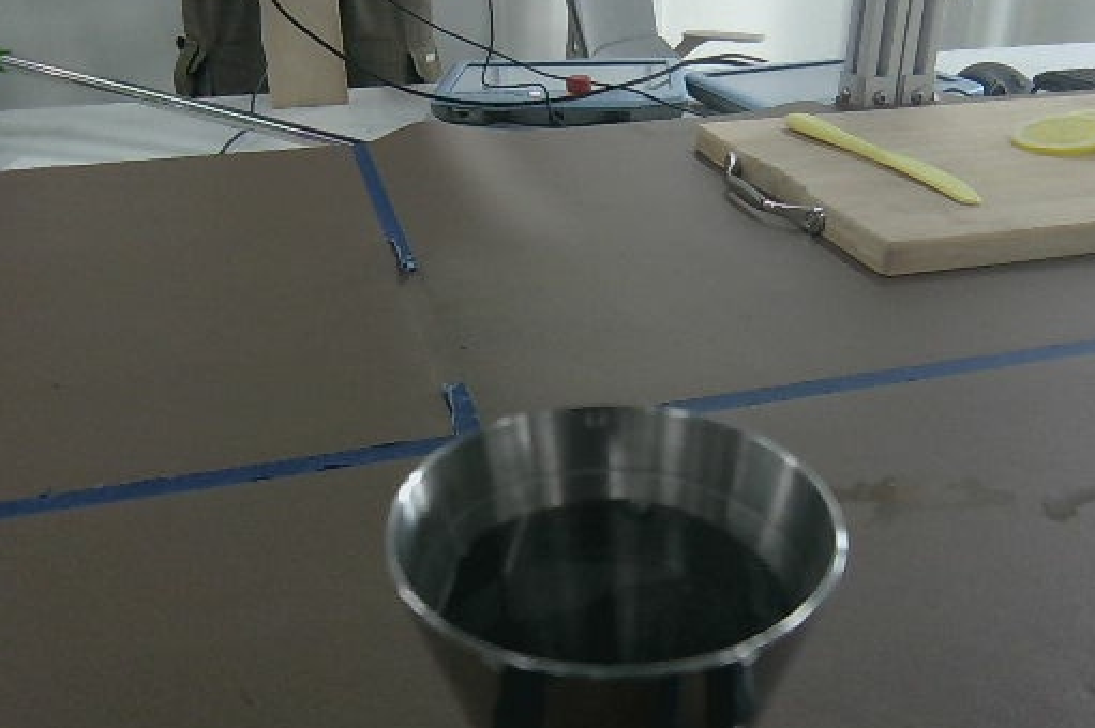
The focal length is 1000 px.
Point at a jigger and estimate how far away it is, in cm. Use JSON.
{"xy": [616, 574], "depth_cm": 13.6}
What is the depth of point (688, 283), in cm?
46.4
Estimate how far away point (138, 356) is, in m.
0.402
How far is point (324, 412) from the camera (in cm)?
36.2
